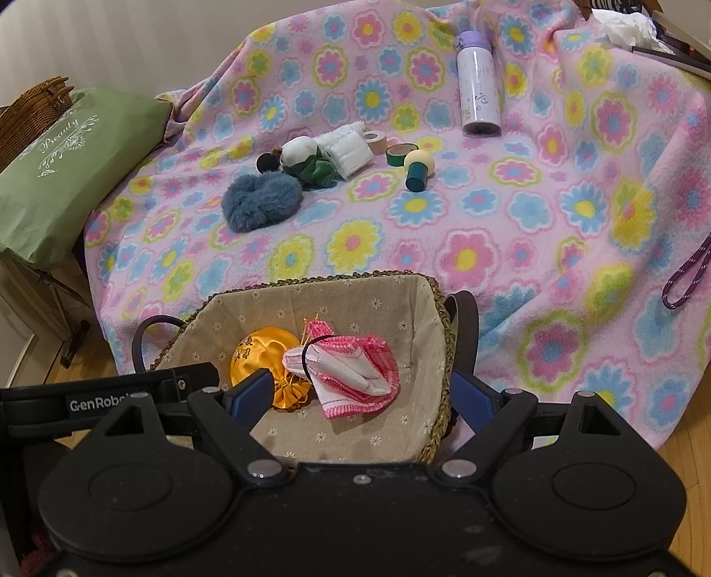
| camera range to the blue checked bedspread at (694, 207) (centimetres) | No blue checked bedspread in this image |
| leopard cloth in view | No |
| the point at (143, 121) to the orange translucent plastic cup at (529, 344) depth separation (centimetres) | Not visible |
